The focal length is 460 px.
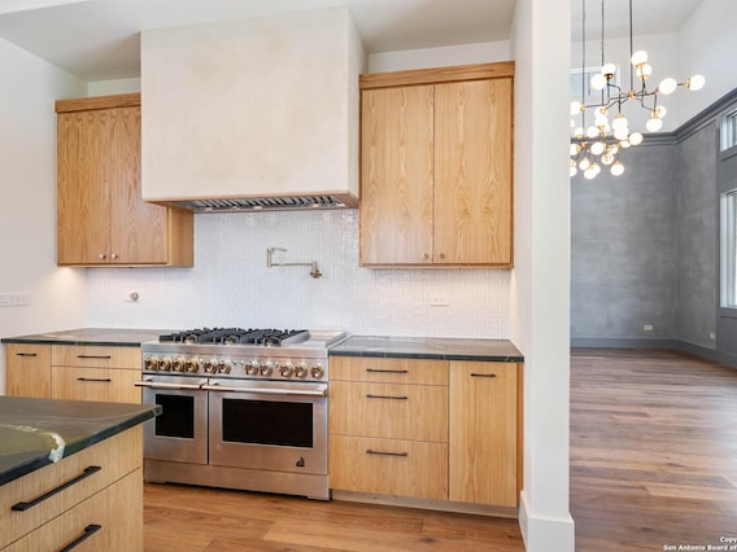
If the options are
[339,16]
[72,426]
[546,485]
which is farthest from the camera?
[339,16]

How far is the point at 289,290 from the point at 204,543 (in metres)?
1.65

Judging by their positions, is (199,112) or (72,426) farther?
(199,112)

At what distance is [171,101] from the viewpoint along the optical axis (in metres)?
2.91

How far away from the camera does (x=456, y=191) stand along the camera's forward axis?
2828 millimetres

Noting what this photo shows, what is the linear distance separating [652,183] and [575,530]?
7.44 meters

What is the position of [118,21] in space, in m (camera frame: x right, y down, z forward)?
(-1.57, -1.60, 2.84)

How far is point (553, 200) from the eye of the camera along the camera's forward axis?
2135mm

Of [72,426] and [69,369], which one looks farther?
[69,369]

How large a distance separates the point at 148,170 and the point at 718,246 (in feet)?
25.1

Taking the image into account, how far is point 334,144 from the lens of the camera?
271 centimetres

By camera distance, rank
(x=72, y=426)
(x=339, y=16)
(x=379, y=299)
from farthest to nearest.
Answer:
(x=379, y=299) > (x=339, y=16) > (x=72, y=426)

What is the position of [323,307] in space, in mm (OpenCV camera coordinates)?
(-324, 229, 3279)

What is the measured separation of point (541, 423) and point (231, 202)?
232 centimetres

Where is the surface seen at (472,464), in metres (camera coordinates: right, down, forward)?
(0.56, 1.02, 2.47)

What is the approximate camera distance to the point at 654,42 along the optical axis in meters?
7.44

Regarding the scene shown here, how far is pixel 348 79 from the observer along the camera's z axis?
107 inches

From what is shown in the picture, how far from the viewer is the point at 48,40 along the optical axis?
3058 millimetres

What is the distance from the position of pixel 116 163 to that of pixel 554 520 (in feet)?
11.5

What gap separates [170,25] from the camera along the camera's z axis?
2.89 metres

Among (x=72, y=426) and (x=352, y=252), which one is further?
(x=352, y=252)

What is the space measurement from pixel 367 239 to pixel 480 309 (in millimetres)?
906

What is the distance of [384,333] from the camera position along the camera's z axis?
3.21m
